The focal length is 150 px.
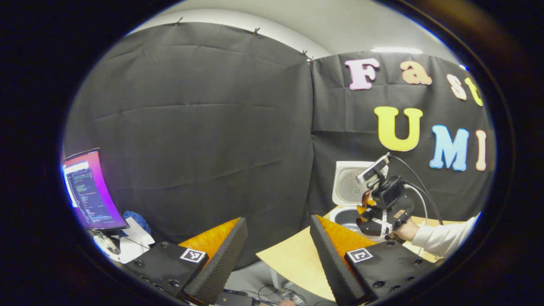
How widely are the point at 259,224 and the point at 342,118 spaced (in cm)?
113.4

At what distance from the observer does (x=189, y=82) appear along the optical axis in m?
0.587

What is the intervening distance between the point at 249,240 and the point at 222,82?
3.964 ft

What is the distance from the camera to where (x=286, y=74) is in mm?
1029

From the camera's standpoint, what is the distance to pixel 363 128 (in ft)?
3.000

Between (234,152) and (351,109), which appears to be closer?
(234,152)

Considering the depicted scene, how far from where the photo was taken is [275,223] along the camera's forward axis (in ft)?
3.333

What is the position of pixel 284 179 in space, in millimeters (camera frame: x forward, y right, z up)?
(1056, 94, -224)

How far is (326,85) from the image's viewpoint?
1.151m

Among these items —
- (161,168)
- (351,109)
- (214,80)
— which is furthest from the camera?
(351,109)

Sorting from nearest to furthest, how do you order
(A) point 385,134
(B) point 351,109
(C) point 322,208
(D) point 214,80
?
(D) point 214,80, (A) point 385,134, (B) point 351,109, (C) point 322,208

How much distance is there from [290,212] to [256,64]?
1329mm

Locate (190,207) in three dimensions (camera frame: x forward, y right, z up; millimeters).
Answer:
(633, -441, -326)

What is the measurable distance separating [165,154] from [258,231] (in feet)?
2.781

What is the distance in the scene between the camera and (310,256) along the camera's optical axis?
46.8 centimetres

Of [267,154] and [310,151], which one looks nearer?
[267,154]

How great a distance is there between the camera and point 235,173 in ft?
2.654

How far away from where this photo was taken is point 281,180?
1038mm

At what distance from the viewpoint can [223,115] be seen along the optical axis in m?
0.740

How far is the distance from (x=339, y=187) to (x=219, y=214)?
2.226ft

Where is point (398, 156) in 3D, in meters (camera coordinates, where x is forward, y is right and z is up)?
(0.711, 0.862, -0.021)

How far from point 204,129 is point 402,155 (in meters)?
1.239

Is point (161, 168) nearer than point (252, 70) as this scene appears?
Yes
